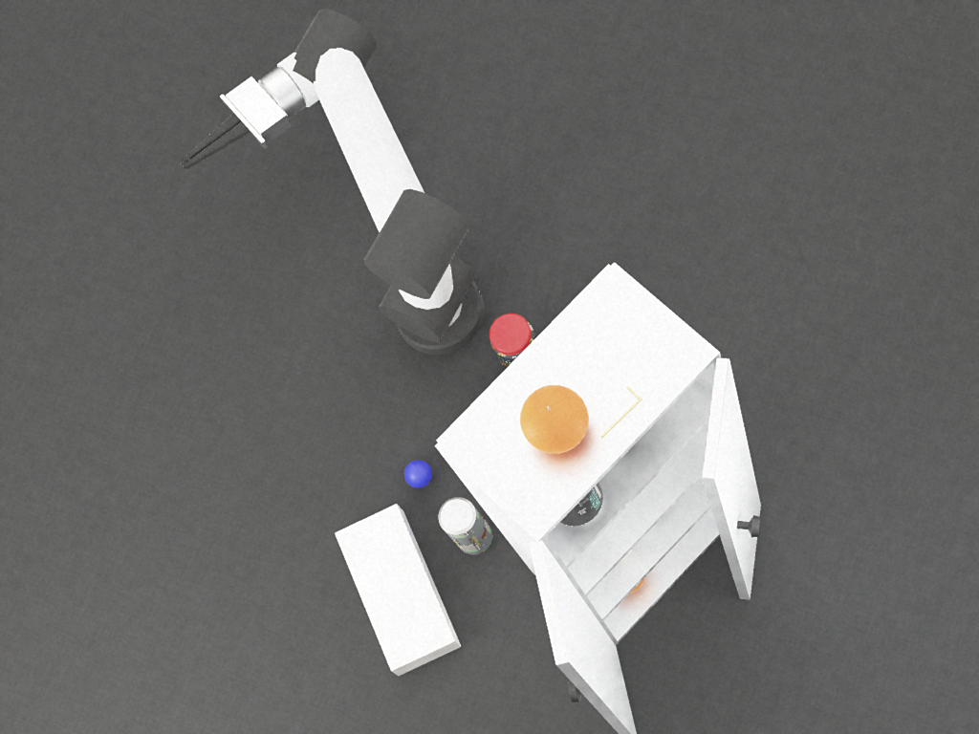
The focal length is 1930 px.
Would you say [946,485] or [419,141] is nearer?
[946,485]

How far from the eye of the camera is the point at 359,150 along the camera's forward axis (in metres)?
2.699

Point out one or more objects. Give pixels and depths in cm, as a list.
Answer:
- ball [418, 473]: 279.0 cm
- can [465, 526]: 265.3 cm

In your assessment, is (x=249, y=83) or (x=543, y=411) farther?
(x=249, y=83)

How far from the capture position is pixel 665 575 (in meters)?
2.705

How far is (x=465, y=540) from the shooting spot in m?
2.689

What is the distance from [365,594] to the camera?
274.1cm

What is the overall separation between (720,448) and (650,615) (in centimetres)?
65.5

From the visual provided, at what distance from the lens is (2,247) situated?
3.079m

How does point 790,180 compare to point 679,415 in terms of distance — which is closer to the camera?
point 679,415

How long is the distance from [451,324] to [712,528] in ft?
1.609

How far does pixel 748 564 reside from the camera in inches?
102.19

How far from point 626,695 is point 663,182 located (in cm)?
77.4

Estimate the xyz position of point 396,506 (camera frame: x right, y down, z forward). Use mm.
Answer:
(-134, 200, 2774)

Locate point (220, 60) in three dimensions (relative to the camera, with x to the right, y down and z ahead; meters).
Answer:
(-0.434, -0.494, 3.113)

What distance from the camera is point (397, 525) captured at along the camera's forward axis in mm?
2765

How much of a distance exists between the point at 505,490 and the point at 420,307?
69.4 centimetres

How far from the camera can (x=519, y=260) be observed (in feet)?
9.538
